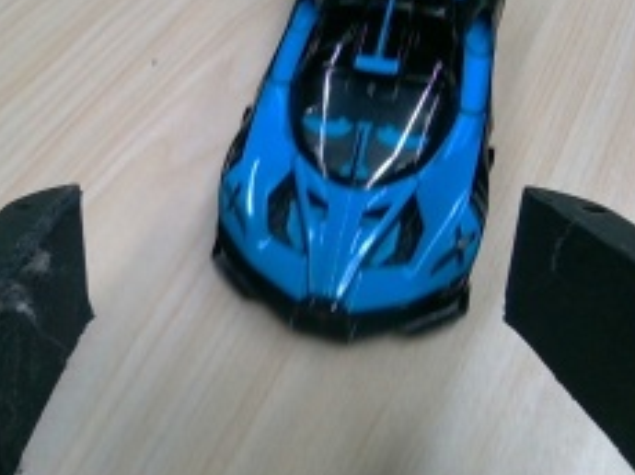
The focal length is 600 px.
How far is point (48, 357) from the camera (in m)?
0.082
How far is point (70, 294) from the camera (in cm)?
9.0
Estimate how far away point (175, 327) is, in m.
0.157
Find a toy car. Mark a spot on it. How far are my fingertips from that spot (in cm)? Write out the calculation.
Where the fingertips would meet: pixel (296, 222), depth ~ 11.4 cm
Toy car: pixel (354, 191), depth ~ 15.0 cm
Ahead = object depth - fingertip depth = 15.0 - 11.4 = 3.6 cm
Right of the fingertips ~ 1.8 cm
Down from the fingertips ~ -0.5 cm
Total distance = sqrt(ahead**2 + right**2 + down**2) = sqrt(3.6**2 + 1.8**2 + (-0.5)**2) = 4.1 cm
